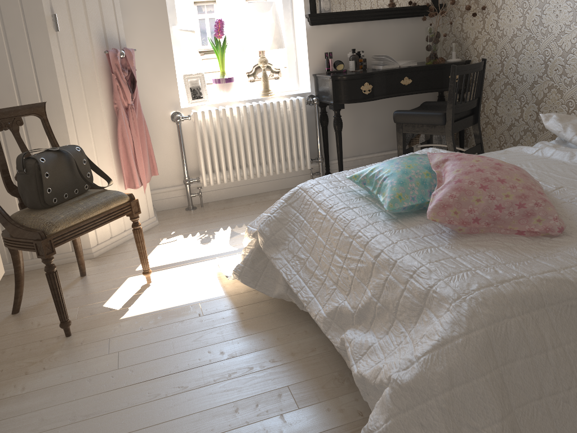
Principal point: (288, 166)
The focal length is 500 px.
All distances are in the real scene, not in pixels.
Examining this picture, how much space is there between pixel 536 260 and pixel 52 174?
1814mm

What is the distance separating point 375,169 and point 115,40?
74.0 inches

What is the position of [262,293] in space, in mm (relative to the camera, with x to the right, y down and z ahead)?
(-116, 563, 2203)

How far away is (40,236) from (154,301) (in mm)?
581

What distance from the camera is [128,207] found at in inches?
89.9

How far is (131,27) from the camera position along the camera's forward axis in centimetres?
320

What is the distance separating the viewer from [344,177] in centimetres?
205

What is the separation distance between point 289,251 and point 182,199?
5.88 feet

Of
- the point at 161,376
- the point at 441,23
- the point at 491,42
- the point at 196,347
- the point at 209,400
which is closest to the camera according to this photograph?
the point at 209,400

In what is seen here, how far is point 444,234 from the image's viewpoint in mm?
1399

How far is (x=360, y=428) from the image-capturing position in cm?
140

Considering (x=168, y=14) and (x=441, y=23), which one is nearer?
(x=168, y=14)

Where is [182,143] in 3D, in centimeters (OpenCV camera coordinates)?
(-71, -15, 335)

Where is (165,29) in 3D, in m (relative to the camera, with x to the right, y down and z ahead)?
(-0.81, -0.90, 3.27)

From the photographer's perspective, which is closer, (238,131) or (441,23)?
(238,131)

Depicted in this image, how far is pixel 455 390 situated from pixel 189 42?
10.2 feet

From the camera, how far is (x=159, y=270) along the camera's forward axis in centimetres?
253

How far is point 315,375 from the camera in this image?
163 centimetres

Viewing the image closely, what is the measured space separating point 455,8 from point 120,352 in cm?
300

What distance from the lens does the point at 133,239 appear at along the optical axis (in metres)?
2.99

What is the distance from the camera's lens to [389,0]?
3.70 metres

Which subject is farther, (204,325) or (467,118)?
(467,118)

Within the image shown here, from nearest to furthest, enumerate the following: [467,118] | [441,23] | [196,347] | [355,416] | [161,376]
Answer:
[355,416] → [161,376] → [196,347] → [467,118] → [441,23]
